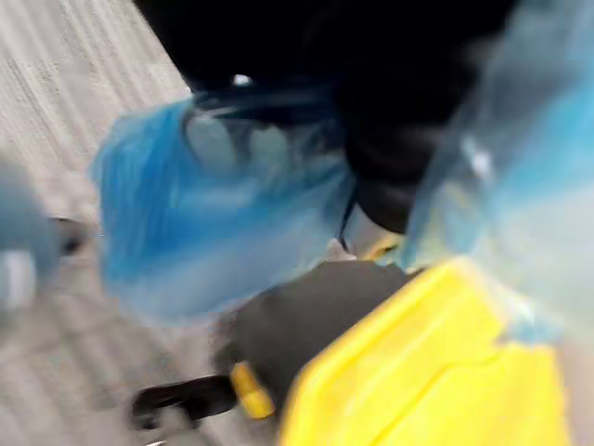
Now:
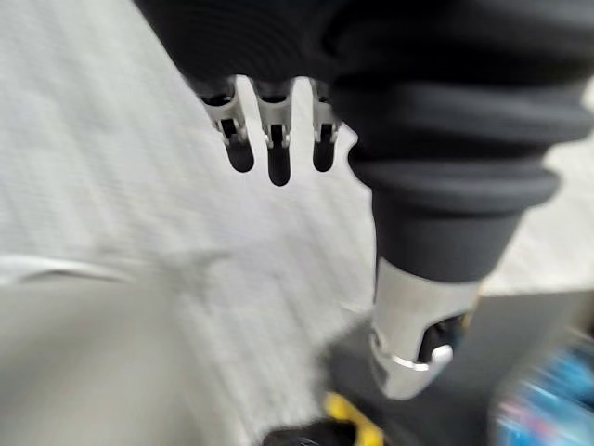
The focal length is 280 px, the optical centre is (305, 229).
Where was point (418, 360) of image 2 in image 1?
moved
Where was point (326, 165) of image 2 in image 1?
moved
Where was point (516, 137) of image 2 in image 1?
moved
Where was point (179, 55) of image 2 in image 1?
on the gripper
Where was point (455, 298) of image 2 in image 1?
moved
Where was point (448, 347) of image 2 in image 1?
moved
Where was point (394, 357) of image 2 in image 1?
moved
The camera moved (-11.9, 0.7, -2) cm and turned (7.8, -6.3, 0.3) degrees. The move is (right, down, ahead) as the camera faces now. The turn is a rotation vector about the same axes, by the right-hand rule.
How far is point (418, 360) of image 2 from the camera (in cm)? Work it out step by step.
In image 1: it moved, so can't triangulate
Estimated depth ≈ 12.7 cm
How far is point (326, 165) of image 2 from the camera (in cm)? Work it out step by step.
In image 1: it moved, so can't triangulate
Estimated depth ≈ 20.6 cm
